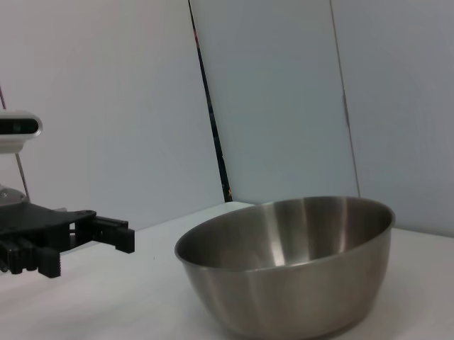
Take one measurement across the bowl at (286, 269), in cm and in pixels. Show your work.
Real size ~ 17.8 cm
Opposite edges: (192, 284), (388, 255)
Size in pixels = sqrt((388 - 192)**2 + (284 - 255)**2) = 198 px
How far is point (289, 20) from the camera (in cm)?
70.9
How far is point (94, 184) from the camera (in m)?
0.846
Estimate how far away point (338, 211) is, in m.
0.491
